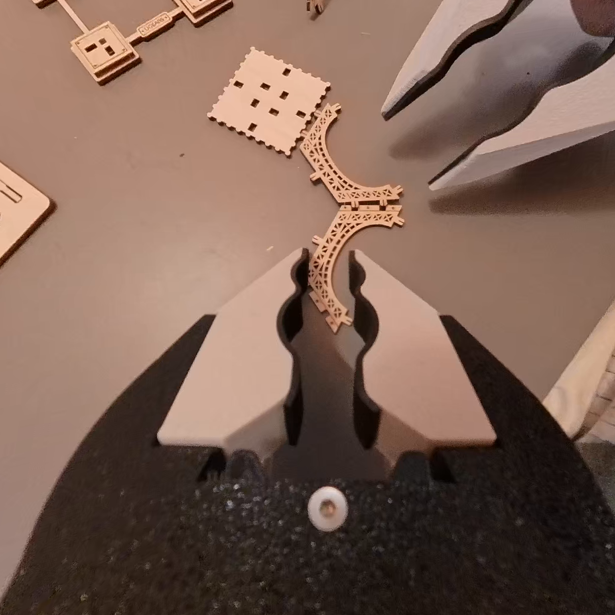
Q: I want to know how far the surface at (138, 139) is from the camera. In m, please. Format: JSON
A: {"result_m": 0.163}
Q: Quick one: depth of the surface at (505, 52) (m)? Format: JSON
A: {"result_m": 0.161}
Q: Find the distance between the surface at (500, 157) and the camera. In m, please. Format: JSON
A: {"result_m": 0.114}
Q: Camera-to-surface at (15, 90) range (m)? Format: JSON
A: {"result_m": 0.168}
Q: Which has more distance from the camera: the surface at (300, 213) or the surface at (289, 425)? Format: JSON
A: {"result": "surface at (300, 213)"}
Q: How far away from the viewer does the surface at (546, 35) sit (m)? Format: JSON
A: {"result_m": 0.161}
